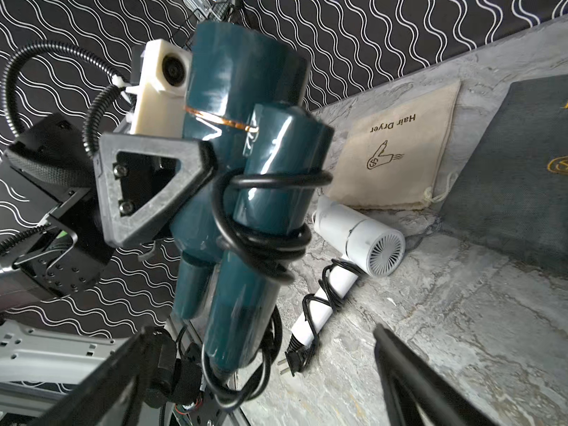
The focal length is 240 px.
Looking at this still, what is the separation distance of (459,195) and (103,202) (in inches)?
16.10

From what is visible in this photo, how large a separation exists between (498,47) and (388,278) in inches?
16.93

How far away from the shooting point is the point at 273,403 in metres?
0.358

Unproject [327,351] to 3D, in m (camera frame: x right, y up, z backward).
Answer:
(0.060, -0.183, -0.349)

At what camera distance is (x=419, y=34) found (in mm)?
524

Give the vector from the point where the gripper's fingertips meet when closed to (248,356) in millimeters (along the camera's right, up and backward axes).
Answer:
(-14, -28, -41)

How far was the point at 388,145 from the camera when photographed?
18.80 inches

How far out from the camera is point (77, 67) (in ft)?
1.736

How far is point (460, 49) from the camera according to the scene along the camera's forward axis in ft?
1.679

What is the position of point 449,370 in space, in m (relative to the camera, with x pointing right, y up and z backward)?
(0.167, -0.148, -0.259)

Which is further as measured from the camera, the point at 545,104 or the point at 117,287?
the point at 117,287

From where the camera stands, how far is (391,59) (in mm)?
590

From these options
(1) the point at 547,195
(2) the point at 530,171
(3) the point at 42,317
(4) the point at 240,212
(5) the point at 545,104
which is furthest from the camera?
(3) the point at 42,317

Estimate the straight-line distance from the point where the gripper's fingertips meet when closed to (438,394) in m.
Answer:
0.056

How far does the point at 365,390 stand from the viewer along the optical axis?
296mm

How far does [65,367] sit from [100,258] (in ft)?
0.740

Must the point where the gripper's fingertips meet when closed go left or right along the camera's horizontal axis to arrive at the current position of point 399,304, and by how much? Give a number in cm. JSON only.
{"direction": "right", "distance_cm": 15.4}

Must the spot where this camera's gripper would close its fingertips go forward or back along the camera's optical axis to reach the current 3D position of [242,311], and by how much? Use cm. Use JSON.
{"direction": "forward", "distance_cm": 2.7}

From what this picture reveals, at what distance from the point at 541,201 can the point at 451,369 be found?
0.647 feet

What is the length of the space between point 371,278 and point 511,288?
0.146 m

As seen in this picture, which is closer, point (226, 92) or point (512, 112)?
point (226, 92)

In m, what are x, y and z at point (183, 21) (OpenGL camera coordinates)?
(-0.301, 0.533, -0.677)

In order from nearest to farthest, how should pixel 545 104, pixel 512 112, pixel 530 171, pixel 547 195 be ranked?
pixel 547 195 → pixel 530 171 → pixel 545 104 → pixel 512 112

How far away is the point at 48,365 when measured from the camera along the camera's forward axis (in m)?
0.311

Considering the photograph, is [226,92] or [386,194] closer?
[226,92]

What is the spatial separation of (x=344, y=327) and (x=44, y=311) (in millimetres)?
669

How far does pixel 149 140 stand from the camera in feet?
0.442
